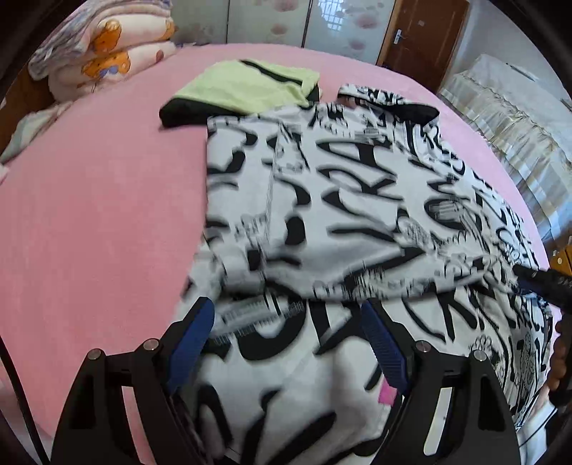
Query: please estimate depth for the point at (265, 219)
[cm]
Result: 18.8
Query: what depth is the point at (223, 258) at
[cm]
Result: 16.5
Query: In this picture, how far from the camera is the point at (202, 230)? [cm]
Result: 19.5
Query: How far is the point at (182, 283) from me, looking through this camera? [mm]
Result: 164
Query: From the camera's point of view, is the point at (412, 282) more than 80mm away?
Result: yes
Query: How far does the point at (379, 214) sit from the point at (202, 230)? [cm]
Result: 18.0
